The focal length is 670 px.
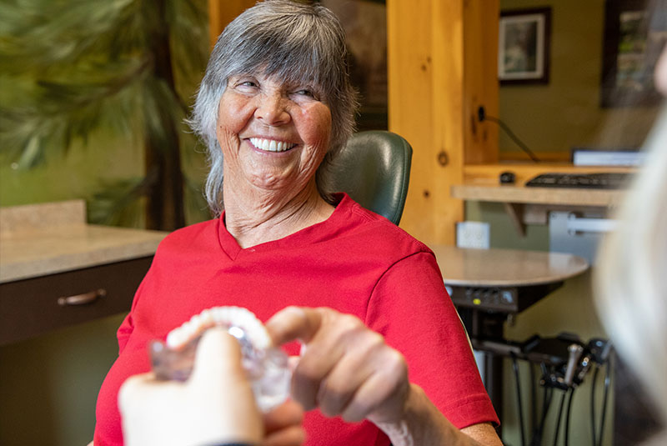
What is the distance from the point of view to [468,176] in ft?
8.02

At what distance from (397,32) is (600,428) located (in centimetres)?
155

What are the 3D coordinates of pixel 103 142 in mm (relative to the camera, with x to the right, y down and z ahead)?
(-863, -301, 2527)

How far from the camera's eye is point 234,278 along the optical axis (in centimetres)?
110

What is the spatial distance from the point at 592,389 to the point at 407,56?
52.2 inches

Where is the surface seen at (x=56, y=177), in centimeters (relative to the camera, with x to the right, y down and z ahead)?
(-99, -16, 240)

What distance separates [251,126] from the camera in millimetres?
1192

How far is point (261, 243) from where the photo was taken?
46.8 inches

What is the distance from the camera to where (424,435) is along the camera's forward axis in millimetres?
696

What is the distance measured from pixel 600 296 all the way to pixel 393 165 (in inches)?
38.6

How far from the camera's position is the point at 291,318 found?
54 centimetres

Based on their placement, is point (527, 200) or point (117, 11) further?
point (117, 11)

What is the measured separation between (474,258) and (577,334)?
531 millimetres

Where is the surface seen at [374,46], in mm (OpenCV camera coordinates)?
(223, -955, 3635)

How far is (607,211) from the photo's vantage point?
2.06m

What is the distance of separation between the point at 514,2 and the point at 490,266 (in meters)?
3.45

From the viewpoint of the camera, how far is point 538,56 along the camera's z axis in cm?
491

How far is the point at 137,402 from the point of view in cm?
46

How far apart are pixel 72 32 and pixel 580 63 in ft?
12.1

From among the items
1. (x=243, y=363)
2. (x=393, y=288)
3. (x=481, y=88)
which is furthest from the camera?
(x=481, y=88)

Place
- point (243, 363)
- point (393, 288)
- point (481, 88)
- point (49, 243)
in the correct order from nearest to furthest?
point (243, 363)
point (393, 288)
point (49, 243)
point (481, 88)

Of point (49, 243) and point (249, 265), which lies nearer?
point (249, 265)

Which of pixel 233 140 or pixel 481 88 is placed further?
pixel 481 88
